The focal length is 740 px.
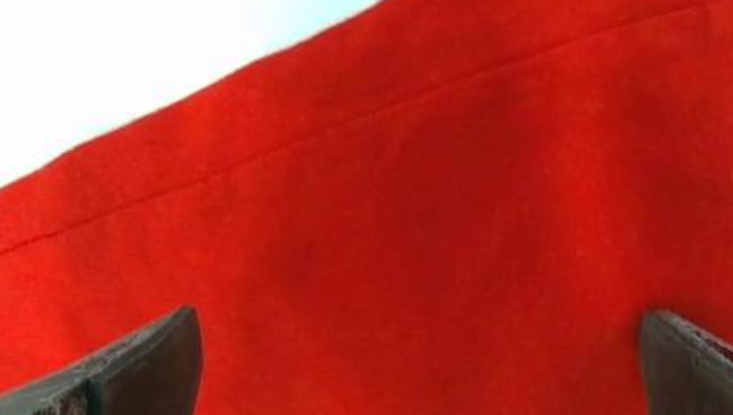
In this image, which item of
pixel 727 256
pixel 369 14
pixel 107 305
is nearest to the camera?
pixel 727 256

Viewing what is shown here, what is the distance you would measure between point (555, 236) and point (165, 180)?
9.3cm

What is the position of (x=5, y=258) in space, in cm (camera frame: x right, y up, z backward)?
(-9.1, -1.3, -19.6)

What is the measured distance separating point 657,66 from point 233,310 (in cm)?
11.0

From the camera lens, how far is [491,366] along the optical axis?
0.159 meters

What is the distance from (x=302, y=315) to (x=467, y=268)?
41 mm

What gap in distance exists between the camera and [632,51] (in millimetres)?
145

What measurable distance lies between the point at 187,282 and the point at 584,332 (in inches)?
3.71

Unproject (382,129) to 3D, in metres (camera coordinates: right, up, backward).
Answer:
(0.004, 0.017, -0.164)

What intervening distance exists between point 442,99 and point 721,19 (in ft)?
0.193

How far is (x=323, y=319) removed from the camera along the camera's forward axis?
17.2 centimetres

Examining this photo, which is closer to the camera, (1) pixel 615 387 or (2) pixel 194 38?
(1) pixel 615 387

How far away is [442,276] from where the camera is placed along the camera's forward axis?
162mm

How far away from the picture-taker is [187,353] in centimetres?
14.3

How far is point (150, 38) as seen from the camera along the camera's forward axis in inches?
7.06

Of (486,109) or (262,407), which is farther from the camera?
(262,407)

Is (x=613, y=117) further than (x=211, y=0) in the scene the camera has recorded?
No

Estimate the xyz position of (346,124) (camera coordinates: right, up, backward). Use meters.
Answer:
(-0.004, 0.019, -0.166)

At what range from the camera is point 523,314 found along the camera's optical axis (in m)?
0.156

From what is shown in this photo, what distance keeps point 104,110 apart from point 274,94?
0.145 feet

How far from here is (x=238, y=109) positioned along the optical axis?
0.174 meters

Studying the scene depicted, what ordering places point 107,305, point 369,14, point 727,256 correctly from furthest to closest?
point 107,305 > point 369,14 > point 727,256

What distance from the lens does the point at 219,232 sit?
17.8cm
